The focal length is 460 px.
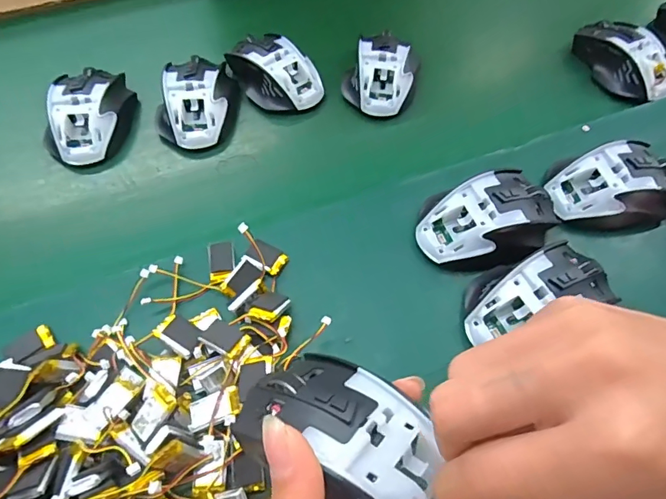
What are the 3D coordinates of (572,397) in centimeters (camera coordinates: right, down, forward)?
(7.0, 4.3, 13.4)

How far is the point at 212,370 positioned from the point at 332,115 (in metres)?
0.29

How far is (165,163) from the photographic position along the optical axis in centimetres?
43.5

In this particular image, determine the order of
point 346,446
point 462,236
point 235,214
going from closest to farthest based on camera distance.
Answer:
1. point 346,446
2. point 462,236
3. point 235,214

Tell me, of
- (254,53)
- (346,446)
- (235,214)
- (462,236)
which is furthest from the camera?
(254,53)

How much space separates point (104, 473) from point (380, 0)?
3.345ft

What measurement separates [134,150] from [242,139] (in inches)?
4.15

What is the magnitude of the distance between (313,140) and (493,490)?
0.38m

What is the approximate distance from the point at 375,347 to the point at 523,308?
10.8cm

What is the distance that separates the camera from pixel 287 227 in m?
0.42

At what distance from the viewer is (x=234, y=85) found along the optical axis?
18.70 inches

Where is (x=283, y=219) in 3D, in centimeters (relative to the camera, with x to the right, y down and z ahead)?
(-4.6, -2.8, 42.0)

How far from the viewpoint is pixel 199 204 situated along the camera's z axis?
1.350 feet

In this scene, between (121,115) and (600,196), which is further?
(121,115)

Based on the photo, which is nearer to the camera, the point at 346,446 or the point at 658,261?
the point at 346,446

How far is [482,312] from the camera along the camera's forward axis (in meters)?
0.33

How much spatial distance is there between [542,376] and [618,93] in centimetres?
48.0

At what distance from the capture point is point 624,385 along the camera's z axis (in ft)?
0.42

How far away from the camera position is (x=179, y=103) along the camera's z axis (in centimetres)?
43.2

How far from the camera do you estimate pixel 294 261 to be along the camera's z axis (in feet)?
1.29

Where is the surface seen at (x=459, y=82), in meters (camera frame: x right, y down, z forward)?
(0.296, -0.392, 1.076)

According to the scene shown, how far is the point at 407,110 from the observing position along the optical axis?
0.48 m

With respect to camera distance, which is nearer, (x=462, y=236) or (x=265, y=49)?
(x=462, y=236)
